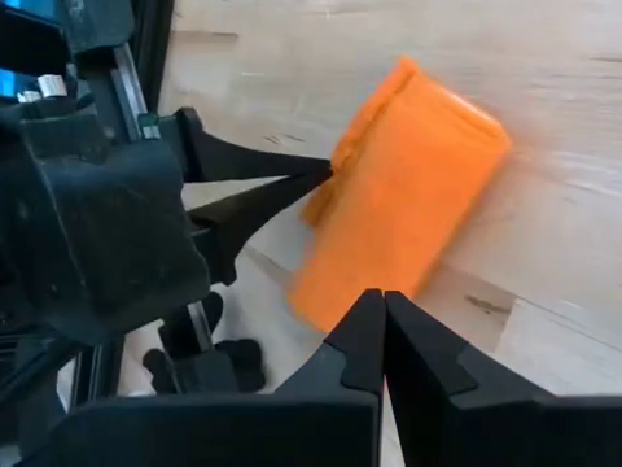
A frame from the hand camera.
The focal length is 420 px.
camera to pixel (0, 199) distance pls -> Measured from the camera, pixel (0, 199) is 10.6 cm away.
Camera-wise, pixel (112, 69) or pixel (200, 112), which is closer? -> In the comparison between pixel (112, 69) and pixel (200, 112), the closer to the camera is pixel (112, 69).
Which is nearer to us in this shot, pixel (122, 359) or pixel (515, 280)? -> Of the two, pixel (122, 359) and pixel (515, 280), the one nearest the camera is pixel (515, 280).
